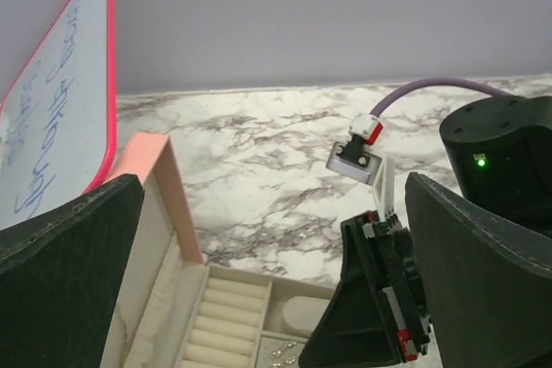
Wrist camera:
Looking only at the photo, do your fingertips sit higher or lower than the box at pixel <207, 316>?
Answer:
The fingertips are higher in the photo.
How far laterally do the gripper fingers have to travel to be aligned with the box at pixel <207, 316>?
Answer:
Probably 7 cm to the left.
